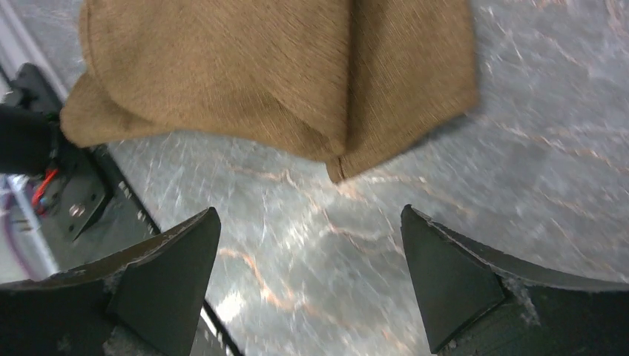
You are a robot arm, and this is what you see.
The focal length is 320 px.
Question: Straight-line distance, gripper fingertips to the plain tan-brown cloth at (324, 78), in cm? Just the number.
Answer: 7.3

